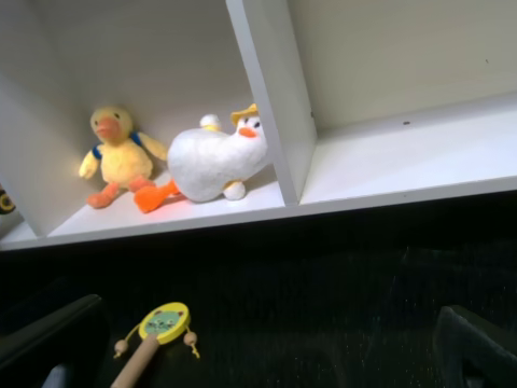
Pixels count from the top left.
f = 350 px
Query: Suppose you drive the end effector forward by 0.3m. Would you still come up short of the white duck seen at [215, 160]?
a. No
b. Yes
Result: a. No
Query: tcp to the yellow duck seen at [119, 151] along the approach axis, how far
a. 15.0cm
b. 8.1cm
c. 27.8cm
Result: c. 27.8cm
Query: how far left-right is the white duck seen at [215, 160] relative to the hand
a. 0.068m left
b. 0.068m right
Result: a. 0.068m left
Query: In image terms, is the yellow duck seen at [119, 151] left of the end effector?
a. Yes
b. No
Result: a. Yes
